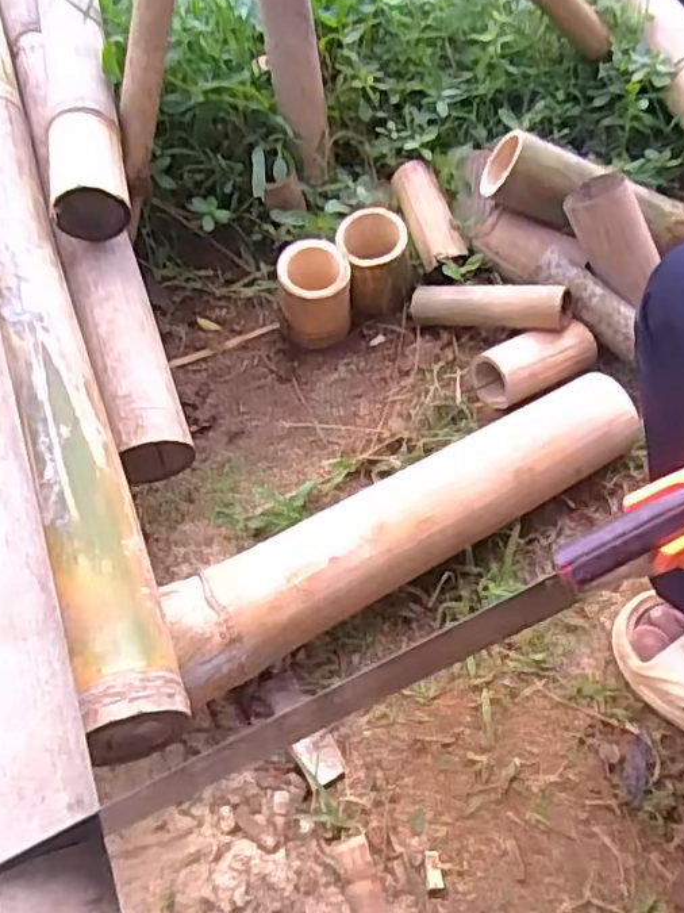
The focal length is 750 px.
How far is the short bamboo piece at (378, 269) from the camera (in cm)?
89.4
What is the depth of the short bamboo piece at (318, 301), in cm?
85.5
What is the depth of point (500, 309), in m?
0.812
